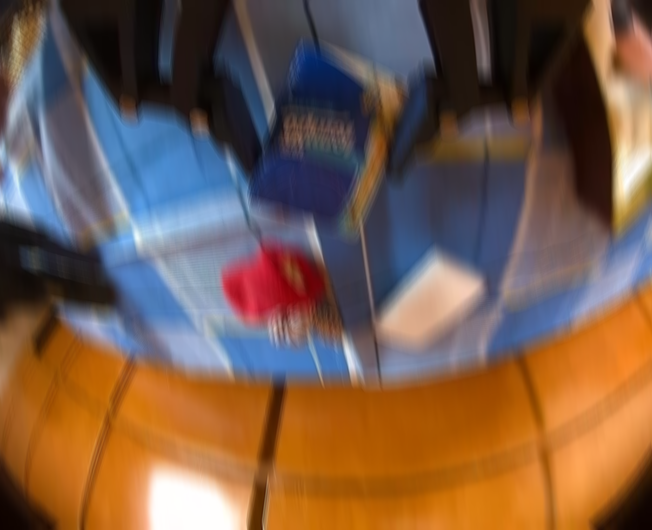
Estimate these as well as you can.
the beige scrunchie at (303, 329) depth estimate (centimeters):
19
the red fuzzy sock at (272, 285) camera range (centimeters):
18
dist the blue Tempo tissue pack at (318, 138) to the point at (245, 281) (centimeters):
14
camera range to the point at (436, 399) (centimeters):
30
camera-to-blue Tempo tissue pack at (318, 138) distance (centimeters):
9
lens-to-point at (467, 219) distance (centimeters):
16
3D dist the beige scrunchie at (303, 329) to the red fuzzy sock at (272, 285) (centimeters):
4
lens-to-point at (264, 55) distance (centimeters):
11
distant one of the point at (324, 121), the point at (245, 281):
point at (245, 281)
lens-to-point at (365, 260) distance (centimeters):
20
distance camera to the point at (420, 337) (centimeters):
23
